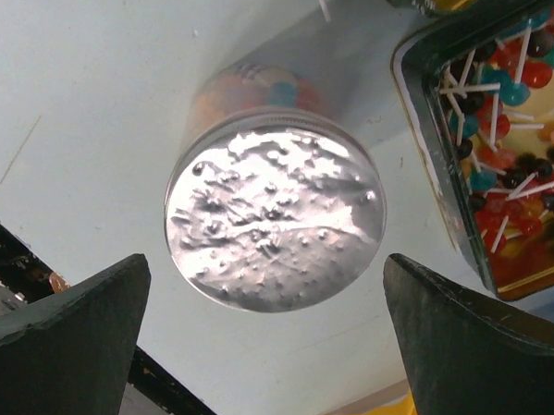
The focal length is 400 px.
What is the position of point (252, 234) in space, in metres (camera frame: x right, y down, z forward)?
(-0.010, 0.010, 0.151)

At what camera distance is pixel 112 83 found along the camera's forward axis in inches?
8.40

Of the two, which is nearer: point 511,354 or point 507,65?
point 511,354

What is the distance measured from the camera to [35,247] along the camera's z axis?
0.852 ft

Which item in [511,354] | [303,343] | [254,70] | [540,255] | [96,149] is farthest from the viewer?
[303,343]

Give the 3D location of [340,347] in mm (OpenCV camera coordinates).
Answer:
(55, 121, 343)

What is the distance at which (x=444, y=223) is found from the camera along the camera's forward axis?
0.286 meters

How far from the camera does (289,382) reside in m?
0.361

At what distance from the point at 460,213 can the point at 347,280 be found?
0.344ft

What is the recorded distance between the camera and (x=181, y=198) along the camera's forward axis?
5.54 inches

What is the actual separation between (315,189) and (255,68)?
96 millimetres

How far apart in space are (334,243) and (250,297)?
4.1 centimetres

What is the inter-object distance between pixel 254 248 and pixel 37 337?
8.6 centimetres

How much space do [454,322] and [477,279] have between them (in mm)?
261

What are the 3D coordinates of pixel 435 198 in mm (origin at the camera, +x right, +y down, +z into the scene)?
(108, -6, 276)

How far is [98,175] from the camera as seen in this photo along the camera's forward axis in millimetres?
239

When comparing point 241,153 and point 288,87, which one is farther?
point 288,87

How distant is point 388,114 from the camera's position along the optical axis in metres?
0.241

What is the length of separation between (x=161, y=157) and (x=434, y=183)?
0.585ft

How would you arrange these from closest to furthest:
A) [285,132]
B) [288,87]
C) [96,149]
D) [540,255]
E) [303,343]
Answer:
[285,132], [288,87], [96,149], [540,255], [303,343]

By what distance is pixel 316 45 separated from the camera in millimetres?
216

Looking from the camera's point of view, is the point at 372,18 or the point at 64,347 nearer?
the point at 64,347

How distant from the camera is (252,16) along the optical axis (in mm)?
205
